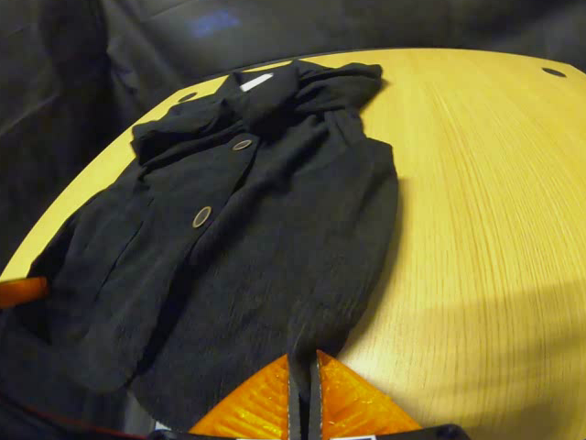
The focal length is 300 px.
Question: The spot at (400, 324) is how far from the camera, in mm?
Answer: That's 148 mm.

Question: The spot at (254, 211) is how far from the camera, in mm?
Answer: That's 234 mm.

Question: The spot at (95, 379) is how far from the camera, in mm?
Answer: That's 151 mm.

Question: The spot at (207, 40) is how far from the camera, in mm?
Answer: That's 784 mm.

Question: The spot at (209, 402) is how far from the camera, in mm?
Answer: That's 130 mm.

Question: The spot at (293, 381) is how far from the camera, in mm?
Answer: That's 110 mm.

